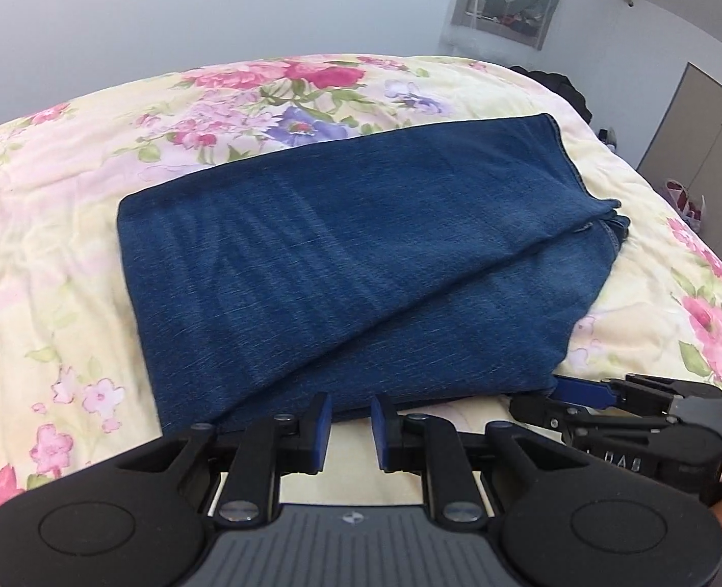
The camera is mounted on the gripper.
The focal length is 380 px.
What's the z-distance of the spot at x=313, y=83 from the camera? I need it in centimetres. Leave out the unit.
48.7
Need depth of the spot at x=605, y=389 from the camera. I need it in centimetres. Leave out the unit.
21.4
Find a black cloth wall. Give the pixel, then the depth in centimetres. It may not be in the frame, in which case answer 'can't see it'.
can't see it
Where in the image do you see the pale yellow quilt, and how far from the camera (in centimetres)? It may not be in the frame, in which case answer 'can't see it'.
x=44, y=254, 24.7 centimetres
